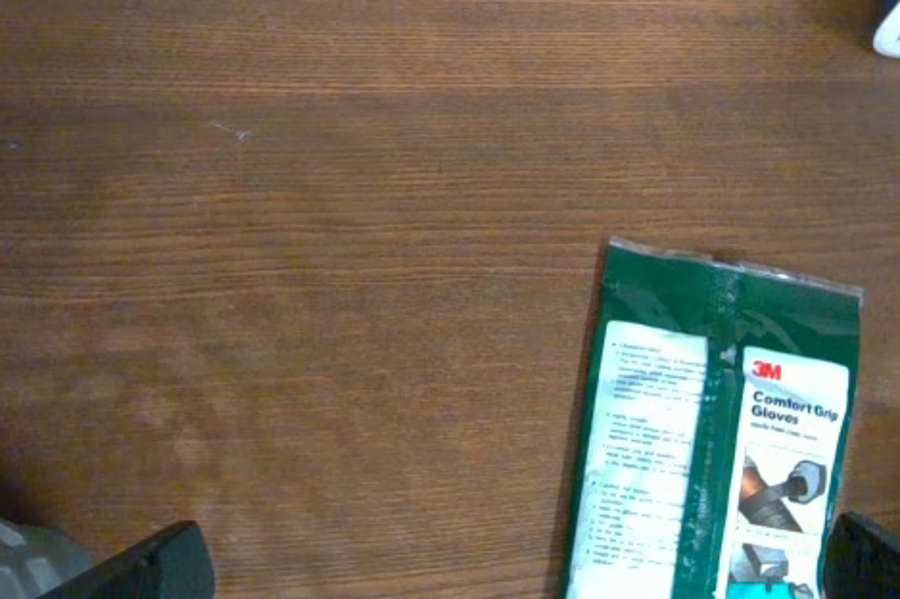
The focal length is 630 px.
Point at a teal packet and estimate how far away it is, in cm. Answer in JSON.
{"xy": [726, 340], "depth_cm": 31.8}
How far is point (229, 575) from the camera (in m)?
0.294
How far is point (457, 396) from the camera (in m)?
0.315
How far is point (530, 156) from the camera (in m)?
0.336
